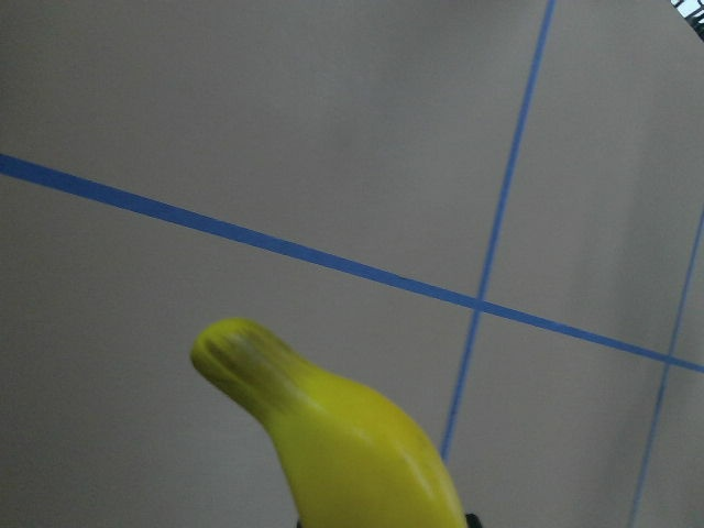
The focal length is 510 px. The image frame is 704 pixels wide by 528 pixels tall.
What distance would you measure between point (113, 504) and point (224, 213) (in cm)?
19.5

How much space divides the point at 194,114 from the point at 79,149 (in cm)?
6.8

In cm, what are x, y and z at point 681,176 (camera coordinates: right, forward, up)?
(42.1, 65.1, 11.5)

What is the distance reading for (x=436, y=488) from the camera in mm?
120

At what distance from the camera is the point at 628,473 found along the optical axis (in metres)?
0.676

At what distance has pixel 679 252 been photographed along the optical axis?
0.674 metres

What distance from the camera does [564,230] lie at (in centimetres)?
53.1

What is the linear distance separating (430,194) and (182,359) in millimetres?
233

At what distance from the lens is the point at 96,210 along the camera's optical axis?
290mm

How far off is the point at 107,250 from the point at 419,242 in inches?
9.32

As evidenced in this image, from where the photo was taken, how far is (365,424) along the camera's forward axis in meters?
0.122

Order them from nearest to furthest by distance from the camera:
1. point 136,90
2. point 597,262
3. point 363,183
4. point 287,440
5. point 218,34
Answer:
point 287,440, point 136,90, point 218,34, point 363,183, point 597,262

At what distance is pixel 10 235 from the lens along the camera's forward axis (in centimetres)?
26.9

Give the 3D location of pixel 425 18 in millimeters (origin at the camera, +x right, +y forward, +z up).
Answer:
(57, 397, 193)

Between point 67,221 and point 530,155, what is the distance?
39.4cm

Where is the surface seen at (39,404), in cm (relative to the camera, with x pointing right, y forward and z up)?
(-17.7, 28.7, -7.8)

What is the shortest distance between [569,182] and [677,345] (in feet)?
1.150

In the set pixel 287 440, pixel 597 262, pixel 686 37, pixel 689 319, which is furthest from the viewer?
pixel 689 319

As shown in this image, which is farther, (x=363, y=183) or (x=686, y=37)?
(x=686, y=37)

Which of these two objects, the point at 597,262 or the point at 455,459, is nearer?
the point at 455,459

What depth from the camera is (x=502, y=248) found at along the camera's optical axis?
1.582ft

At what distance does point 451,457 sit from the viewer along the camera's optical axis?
48.1 cm

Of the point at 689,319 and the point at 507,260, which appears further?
the point at 689,319
